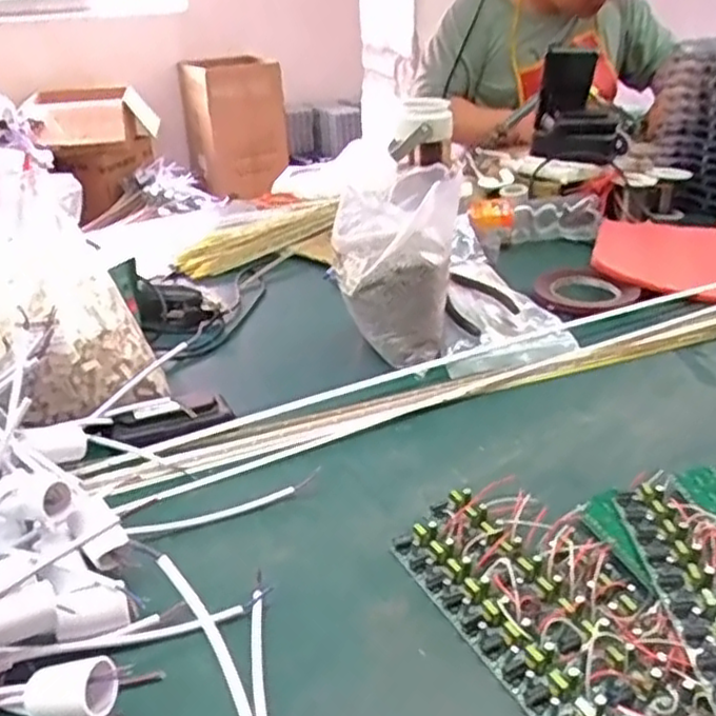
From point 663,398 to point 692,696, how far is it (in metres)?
0.33

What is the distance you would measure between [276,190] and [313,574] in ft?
3.23

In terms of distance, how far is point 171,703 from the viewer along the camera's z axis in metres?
0.42

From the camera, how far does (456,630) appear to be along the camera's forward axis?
46.4 cm

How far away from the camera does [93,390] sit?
0.65m

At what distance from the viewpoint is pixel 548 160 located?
3.580 feet

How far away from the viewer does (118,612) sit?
18.62 inches

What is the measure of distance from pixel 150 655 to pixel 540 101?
103.0 centimetres

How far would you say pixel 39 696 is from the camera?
1.327 ft

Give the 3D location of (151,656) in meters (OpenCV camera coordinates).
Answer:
(-0.125, 0.180, 0.454)

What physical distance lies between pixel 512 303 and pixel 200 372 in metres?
0.34

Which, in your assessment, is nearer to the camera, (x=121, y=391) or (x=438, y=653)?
(x=438, y=653)

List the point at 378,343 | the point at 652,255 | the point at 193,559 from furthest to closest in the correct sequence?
1. the point at 652,255
2. the point at 378,343
3. the point at 193,559

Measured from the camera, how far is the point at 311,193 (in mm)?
1329

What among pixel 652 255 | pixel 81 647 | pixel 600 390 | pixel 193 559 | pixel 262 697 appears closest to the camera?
pixel 262 697

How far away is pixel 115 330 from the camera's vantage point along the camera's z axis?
66.4cm

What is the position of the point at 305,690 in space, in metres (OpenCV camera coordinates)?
(-0.030, 0.191, 0.431)

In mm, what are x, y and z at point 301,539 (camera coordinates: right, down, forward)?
(-40, 130, 537)

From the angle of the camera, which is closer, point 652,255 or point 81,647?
point 81,647

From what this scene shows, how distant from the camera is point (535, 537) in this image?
0.52 m

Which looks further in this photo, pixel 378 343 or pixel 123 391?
pixel 378 343

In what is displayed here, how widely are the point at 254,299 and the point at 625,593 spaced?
1.920 ft

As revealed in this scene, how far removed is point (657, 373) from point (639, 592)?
0.962ft
